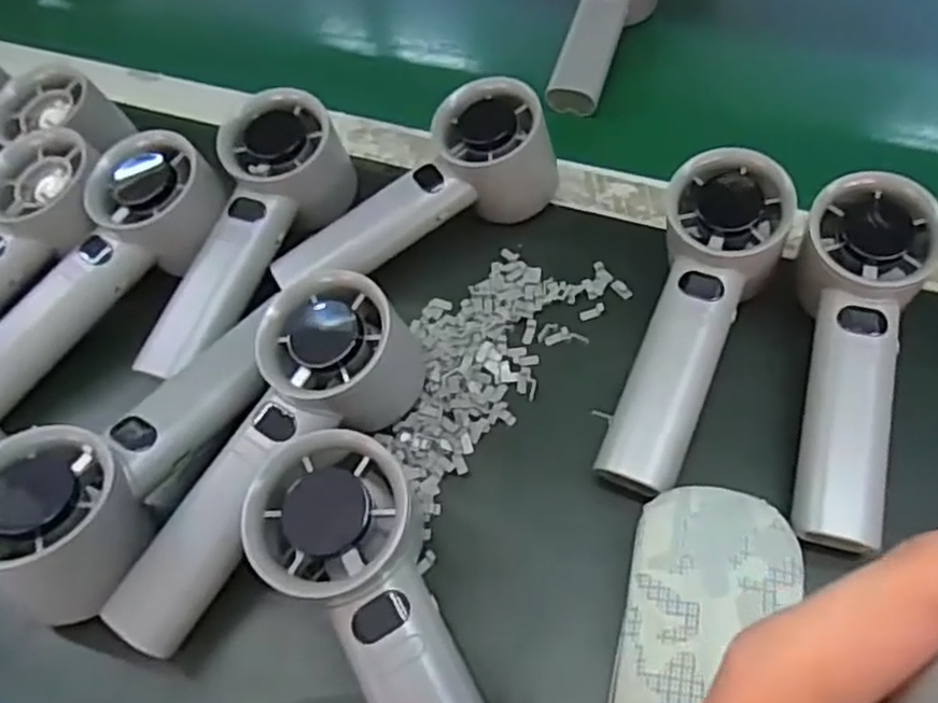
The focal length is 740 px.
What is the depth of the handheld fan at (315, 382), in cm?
30.3
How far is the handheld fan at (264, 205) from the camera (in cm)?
38.3
